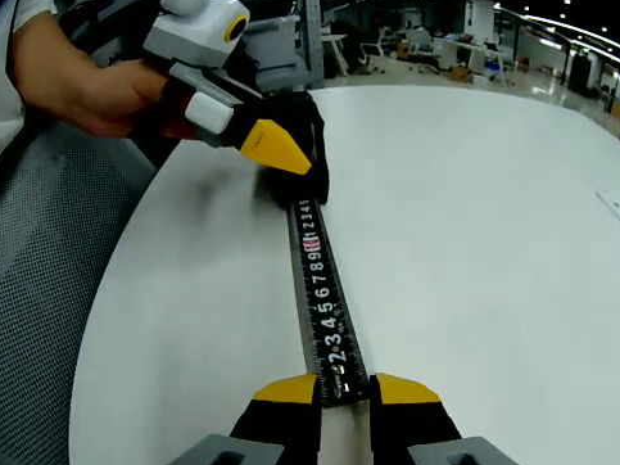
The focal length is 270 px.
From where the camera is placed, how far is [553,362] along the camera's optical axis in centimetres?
9.6

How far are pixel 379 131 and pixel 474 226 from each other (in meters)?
0.209

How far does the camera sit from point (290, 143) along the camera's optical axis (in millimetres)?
189

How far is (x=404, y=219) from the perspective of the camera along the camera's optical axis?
210mm

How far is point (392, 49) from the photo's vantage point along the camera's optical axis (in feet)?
13.531

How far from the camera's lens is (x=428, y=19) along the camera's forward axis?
3.984 meters

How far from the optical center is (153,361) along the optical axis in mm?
141

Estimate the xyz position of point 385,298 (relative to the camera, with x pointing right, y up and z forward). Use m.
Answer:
(0.046, -0.041, 0.159)

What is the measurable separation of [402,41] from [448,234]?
5.434 m

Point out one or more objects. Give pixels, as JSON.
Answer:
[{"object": "perforated metal rack", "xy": [308, 1]}]

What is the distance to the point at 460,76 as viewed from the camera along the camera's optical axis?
3.285 m

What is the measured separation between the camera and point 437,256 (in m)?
0.176

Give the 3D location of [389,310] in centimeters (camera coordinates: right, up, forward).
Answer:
(4.6, -4.6, 15.2)

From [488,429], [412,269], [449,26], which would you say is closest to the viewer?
[488,429]

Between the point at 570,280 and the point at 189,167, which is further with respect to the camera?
the point at 189,167

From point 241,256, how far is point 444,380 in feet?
0.531

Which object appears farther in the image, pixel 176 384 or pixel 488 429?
pixel 176 384

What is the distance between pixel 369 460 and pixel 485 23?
6.328 m
